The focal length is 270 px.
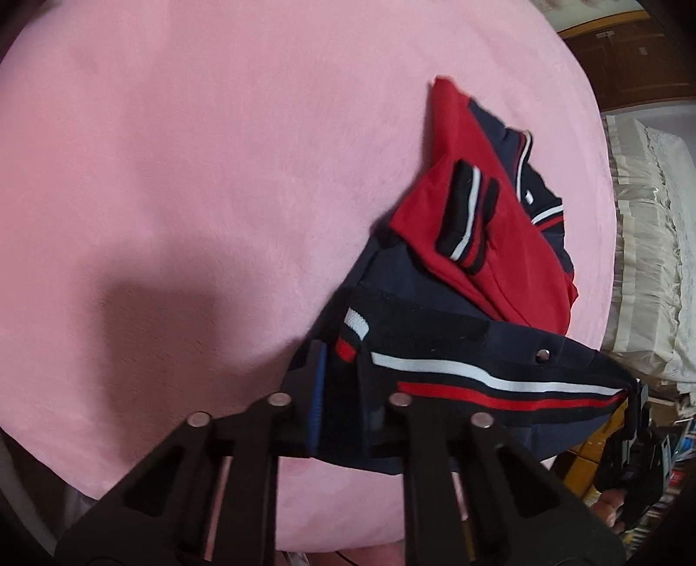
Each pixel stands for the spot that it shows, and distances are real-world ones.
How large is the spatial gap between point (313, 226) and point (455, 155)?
12.0 cm

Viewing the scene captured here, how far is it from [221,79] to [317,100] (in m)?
0.066

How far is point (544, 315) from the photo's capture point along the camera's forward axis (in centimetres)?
24.3

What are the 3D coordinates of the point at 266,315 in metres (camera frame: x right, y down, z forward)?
(-0.043, 0.018, 0.144)

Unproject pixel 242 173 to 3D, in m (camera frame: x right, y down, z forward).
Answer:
(-0.056, -0.060, 0.133)

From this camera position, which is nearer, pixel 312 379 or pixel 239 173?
pixel 312 379

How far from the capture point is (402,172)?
0.176m

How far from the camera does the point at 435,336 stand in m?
0.150

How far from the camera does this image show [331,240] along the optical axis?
0.157 meters

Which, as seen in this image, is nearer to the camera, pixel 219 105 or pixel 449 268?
pixel 219 105

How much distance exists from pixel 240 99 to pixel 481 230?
0.191m

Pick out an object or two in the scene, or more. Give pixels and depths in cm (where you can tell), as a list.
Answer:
- navy hem band [479, 375]
- pink bed cover [196, 153]: 12.0 cm
- cream frilled cover [644, 244]

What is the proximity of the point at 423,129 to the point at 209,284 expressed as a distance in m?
0.190

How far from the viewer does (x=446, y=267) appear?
6.98 inches

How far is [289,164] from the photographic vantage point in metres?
0.143

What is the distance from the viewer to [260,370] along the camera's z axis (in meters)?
0.144

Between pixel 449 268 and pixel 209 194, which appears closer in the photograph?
pixel 209 194

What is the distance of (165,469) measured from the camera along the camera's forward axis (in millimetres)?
46
